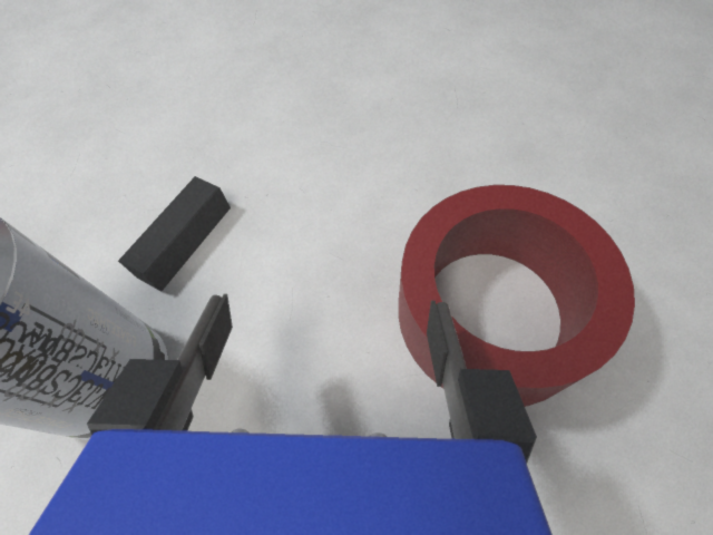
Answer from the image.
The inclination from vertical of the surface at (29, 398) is 0 degrees.
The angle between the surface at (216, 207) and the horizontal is 90 degrees.
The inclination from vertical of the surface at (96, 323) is 0 degrees.
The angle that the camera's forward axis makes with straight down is 28 degrees.
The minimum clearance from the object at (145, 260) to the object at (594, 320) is 127 mm.
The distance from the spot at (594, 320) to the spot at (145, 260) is 237 mm.
